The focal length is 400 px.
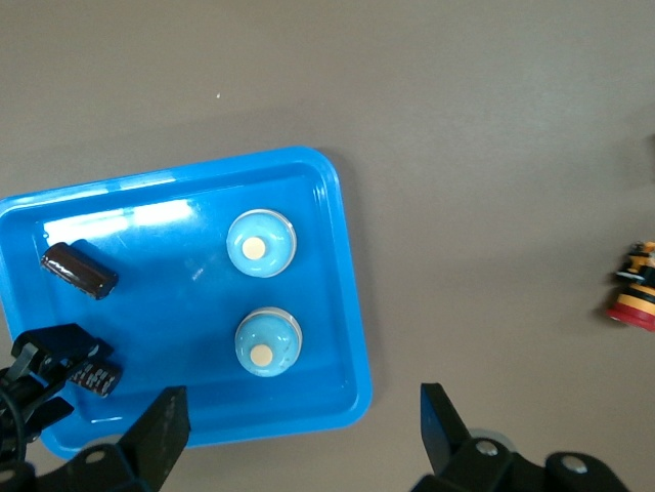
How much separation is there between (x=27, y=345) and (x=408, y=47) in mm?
410

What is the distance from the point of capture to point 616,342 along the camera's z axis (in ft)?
1.26

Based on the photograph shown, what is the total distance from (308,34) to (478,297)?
293mm

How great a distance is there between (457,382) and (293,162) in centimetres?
27.0

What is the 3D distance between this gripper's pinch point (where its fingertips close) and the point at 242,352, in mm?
210

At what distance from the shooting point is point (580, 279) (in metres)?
0.38

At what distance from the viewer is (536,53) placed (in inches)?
13.86

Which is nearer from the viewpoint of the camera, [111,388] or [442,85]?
[442,85]

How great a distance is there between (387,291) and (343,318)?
5.3 cm

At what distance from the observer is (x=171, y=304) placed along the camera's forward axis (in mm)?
395

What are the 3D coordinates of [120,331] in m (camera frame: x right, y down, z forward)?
(-0.213, 0.085, 0.400)

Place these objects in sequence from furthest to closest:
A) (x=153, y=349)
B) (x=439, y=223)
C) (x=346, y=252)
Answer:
(x=153, y=349)
(x=439, y=223)
(x=346, y=252)

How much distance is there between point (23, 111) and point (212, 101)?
0.18 meters

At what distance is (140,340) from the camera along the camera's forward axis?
40.1 cm

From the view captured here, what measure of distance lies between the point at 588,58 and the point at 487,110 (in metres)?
0.10

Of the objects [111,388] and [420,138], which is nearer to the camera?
[420,138]

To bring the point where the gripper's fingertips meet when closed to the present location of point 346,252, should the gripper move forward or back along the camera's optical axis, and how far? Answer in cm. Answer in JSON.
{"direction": "forward", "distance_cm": 18.7}

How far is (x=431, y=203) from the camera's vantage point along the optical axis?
0.37 metres

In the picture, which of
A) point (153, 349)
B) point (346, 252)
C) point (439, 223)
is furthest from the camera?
point (153, 349)

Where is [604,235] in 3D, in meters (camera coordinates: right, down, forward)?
(0.260, -0.012, 0.371)

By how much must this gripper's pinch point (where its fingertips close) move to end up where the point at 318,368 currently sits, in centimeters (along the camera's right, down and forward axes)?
(0.0, 6.2, 23.4)

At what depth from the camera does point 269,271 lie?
0.36m

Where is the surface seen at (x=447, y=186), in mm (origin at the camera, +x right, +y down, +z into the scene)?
(111, -58, 371)

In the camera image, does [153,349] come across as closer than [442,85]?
No

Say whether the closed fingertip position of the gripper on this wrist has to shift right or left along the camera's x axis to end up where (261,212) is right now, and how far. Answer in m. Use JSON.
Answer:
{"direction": "left", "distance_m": 0.051}

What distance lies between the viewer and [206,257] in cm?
38.7

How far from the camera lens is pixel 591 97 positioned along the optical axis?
1.166ft
